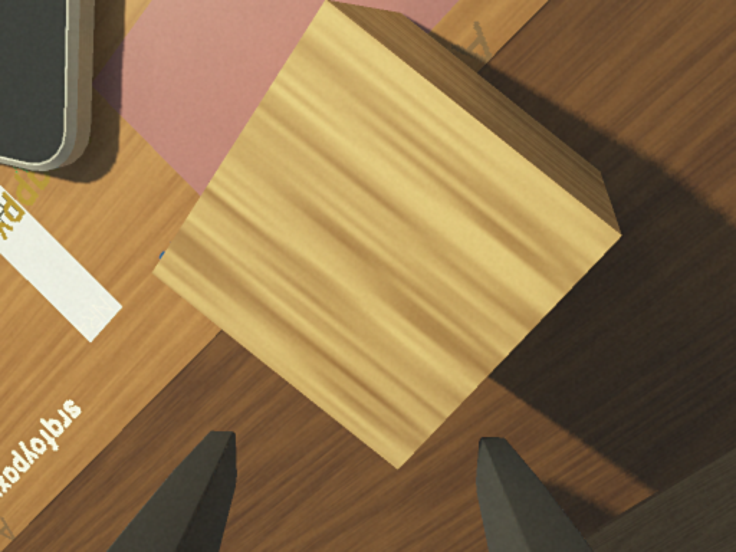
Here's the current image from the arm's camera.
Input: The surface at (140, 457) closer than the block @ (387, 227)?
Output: no
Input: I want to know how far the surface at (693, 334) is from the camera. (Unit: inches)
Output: 5.6 inches
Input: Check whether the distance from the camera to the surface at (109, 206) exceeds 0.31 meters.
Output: no
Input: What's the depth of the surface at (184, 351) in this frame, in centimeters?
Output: 17.1 centimeters
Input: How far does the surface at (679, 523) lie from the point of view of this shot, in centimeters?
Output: 102.4 centimeters
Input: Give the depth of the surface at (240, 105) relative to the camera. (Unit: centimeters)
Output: 14.9 centimeters
